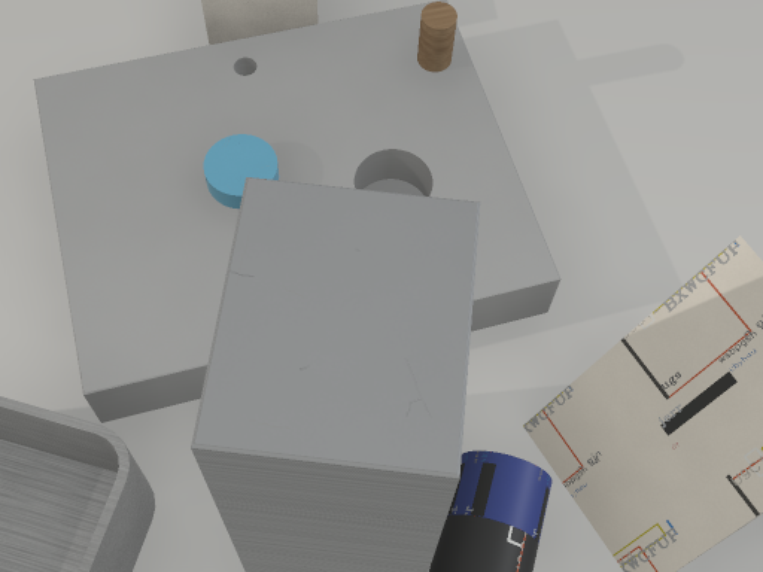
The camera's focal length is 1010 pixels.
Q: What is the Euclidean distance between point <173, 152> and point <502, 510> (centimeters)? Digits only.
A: 18.5
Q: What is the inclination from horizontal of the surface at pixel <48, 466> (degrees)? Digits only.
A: 0
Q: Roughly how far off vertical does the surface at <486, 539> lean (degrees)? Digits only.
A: 84
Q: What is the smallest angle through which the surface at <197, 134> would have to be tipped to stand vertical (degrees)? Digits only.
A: 90
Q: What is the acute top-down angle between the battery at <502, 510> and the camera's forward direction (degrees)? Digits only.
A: 13
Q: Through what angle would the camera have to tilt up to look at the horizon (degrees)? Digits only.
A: 63
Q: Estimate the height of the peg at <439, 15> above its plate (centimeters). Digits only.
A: 2.6
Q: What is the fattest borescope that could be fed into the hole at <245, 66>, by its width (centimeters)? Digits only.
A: 1.0
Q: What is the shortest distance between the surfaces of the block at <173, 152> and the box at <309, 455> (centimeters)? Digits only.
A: 1.4
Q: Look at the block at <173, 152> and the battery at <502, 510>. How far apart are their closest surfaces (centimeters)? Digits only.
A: 5.2
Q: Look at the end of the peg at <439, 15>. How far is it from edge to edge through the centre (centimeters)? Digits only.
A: 1.4
